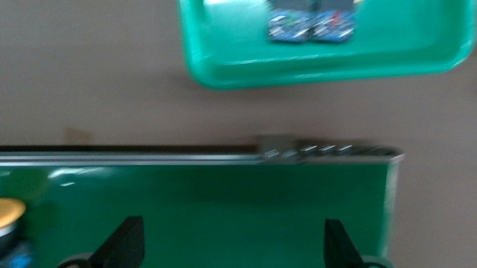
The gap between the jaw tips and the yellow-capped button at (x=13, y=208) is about 21 cm.
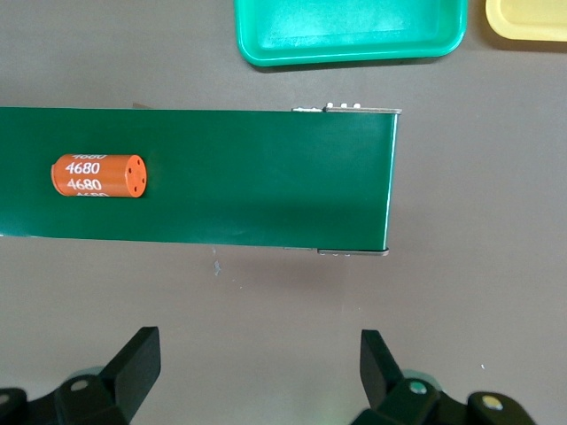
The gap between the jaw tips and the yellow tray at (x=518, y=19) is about 45 cm.
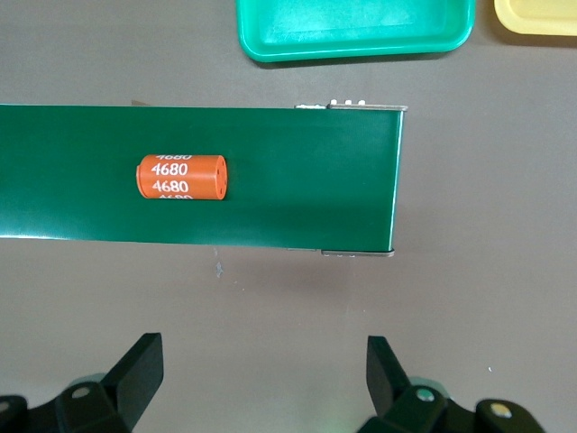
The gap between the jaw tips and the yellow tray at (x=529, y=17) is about 43 cm.
